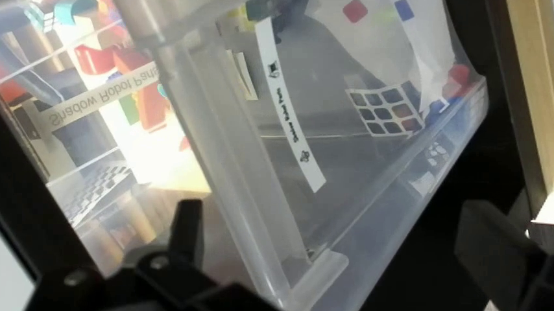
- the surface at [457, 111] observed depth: 0.37 meters
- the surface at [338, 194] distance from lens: 0.26 meters
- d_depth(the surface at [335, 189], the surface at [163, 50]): 0.10 meters
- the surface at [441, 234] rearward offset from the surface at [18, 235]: 0.26 meters
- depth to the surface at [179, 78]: 0.16 meters
